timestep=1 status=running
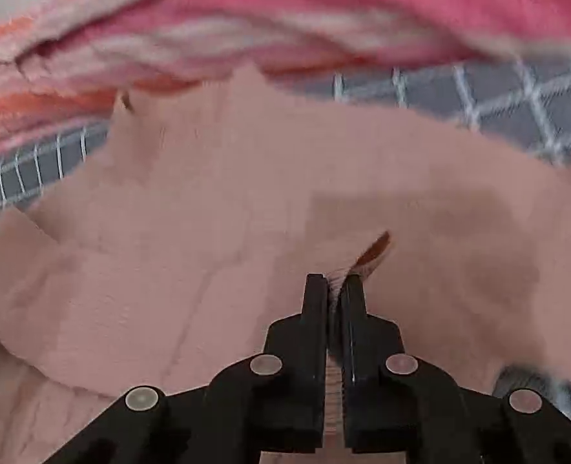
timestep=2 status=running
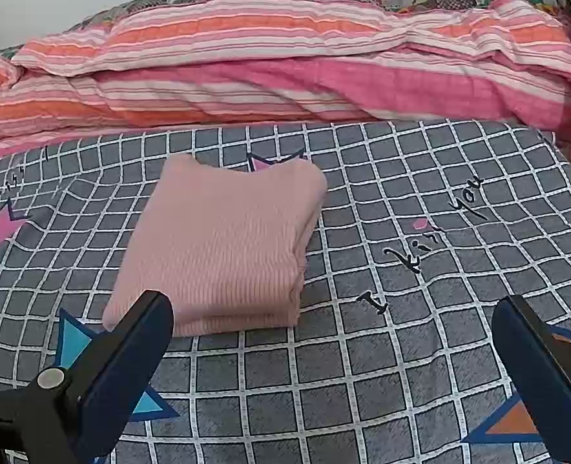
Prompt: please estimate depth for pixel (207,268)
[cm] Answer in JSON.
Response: {"answer_cm": 34.9}

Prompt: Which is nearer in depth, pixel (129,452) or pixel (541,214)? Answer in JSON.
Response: {"answer": "pixel (129,452)"}

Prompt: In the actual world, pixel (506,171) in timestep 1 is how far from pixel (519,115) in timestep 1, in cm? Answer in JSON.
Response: {"answer_cm": 4.8}

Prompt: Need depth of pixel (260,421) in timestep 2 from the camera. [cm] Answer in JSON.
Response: {"answer_cm": 29.1}

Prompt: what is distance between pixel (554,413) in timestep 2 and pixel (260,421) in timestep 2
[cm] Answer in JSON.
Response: {"answer_cm": 26.0}

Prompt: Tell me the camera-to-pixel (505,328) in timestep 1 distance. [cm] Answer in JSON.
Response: {"answer_cm": 13.4}

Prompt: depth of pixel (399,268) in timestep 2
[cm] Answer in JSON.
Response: {"answer_cm": 38.5}

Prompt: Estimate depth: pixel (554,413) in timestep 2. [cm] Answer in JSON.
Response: {"answer_cm": 6.8}

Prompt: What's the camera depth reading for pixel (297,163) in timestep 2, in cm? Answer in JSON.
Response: {"answer_cm": 46.0}

